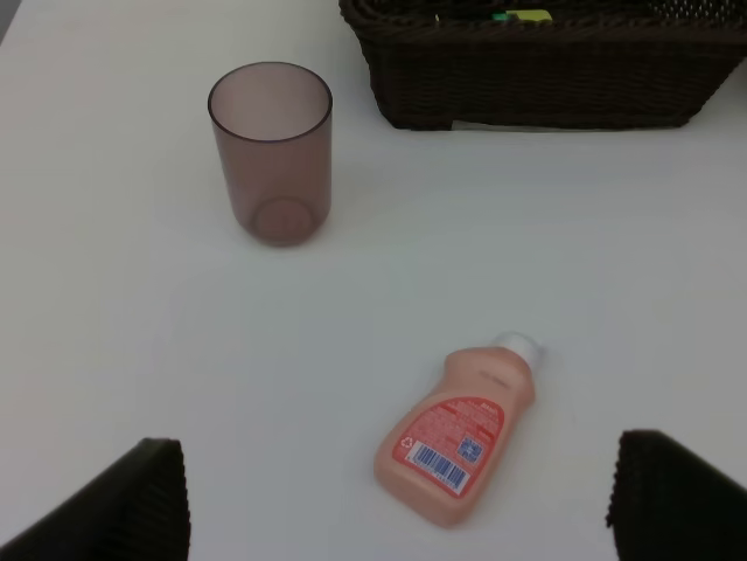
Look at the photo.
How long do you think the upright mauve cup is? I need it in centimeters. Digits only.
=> 11.1
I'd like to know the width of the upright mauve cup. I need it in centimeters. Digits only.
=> 6.4
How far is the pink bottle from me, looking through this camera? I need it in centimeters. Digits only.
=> 36.2
